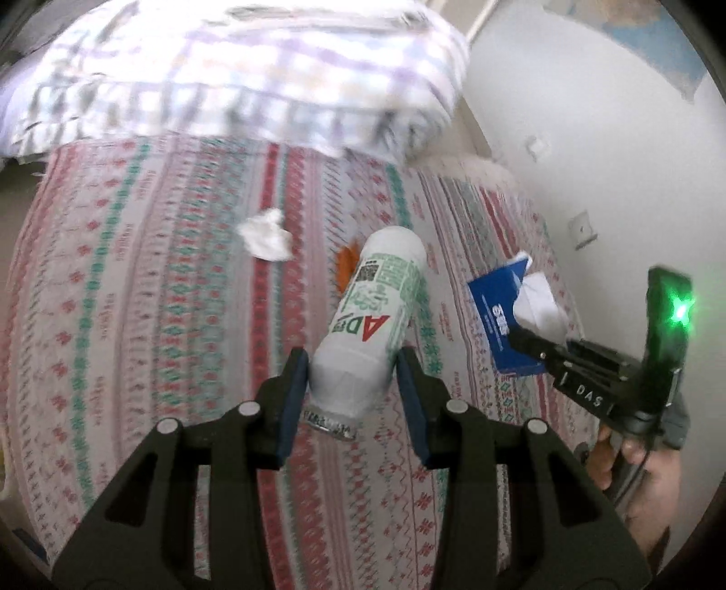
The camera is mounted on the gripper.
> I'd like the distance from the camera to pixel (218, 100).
0.21 m
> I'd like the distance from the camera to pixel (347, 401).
0.10 m
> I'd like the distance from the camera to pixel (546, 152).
0.75 m
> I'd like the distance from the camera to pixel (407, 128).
0.26 m
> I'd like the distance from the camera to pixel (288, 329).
0.22 m
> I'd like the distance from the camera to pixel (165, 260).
0.20 m
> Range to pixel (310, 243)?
0.26 m
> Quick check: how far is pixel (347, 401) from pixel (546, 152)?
1.10 m
